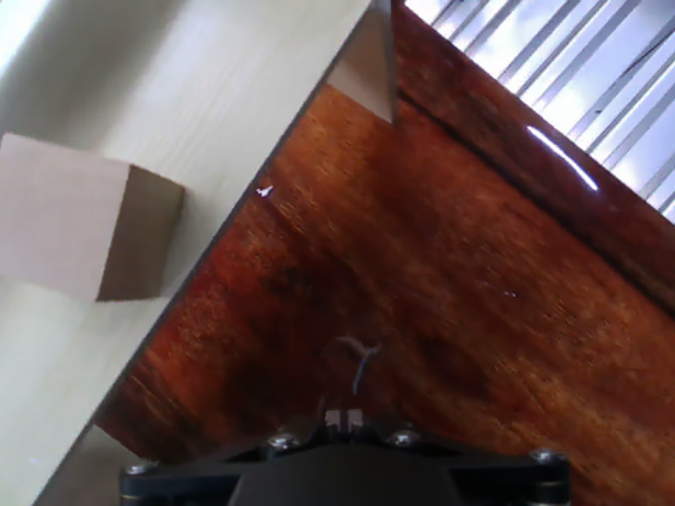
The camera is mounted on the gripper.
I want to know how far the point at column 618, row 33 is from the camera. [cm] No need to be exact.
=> 55
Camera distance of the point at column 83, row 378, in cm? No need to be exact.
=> 31
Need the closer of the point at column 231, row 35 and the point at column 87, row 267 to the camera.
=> point at column 87, row 267
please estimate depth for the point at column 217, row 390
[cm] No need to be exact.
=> 57
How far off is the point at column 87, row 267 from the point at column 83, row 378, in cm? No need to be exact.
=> 9
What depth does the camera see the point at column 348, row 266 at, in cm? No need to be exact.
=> 56
